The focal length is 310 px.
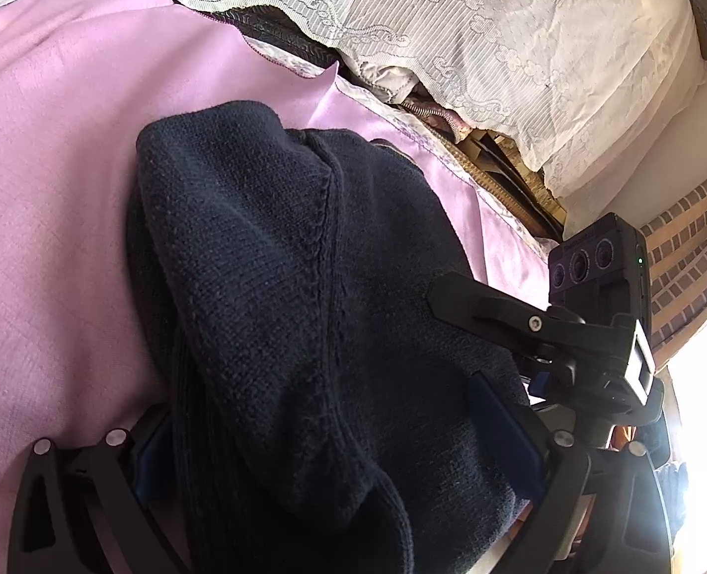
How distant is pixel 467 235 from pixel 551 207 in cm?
54.8

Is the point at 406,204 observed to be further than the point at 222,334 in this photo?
Yes

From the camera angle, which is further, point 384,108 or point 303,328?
point 384,108

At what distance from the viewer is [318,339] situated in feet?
0.268

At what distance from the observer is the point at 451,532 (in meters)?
0.069

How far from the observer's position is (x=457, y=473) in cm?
8.1

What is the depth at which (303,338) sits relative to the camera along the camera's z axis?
7.9 cm

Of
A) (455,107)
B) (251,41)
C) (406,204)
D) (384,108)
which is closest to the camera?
(406,204)

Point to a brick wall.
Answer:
(680, 261)

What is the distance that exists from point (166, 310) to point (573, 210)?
0.946 m

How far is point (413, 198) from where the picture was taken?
0.144 metres

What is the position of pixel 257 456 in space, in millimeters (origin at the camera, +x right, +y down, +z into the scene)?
(-22, 40, 62)

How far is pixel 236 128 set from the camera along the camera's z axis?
3.58 inches

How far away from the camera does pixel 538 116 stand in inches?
16.36

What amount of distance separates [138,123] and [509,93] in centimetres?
52.2

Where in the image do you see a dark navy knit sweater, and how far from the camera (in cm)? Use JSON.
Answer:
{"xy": [293, 286], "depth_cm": 8.4}

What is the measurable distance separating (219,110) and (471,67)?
44.4 cm

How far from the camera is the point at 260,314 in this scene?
0.074 metres

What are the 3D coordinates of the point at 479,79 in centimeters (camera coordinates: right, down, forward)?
(20.3, -32.5, 36.9)

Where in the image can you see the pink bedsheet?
(44,187)
